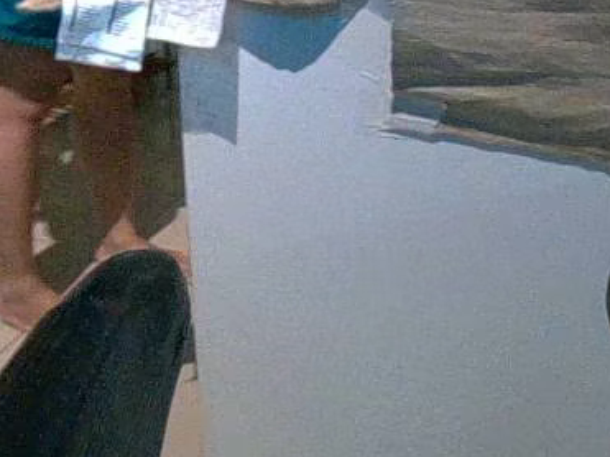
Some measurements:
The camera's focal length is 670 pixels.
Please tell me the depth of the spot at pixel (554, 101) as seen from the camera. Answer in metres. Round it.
Approximately 0.49 m.
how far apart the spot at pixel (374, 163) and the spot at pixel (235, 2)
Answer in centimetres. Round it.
Approximately 18 cm.
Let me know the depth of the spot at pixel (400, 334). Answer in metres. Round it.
Approximately 0.67 m.
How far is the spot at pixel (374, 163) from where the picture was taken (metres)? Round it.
Approximately 0.59 m.
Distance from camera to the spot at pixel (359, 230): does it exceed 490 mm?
Yes.
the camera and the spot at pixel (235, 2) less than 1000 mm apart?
Yes.
